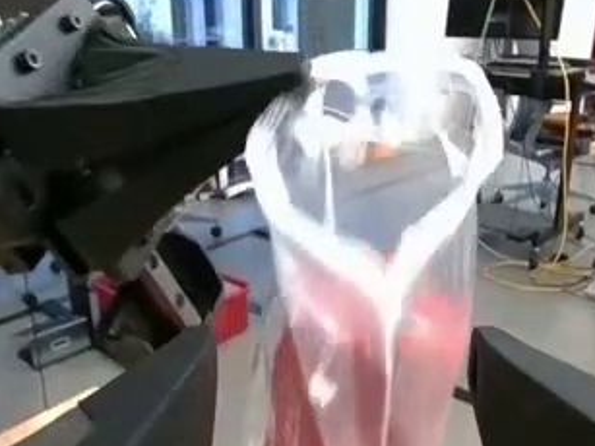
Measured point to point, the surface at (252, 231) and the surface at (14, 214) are 4.05 metres apart.
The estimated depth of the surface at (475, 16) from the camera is 3.06 metres.
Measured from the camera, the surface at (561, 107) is 3.33 metres away.
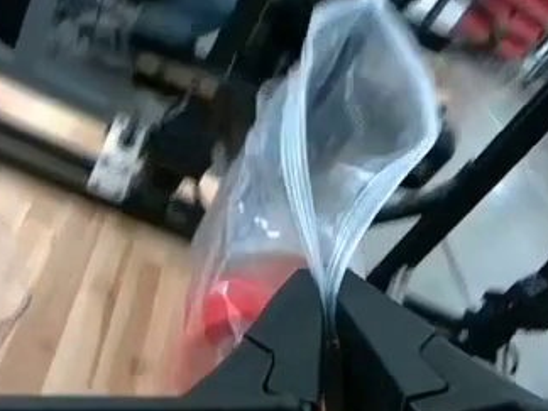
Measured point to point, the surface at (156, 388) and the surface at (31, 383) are 0.12 metres apart.
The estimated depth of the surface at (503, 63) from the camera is 4.82 metres.
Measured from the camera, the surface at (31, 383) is 0.51 metres away.
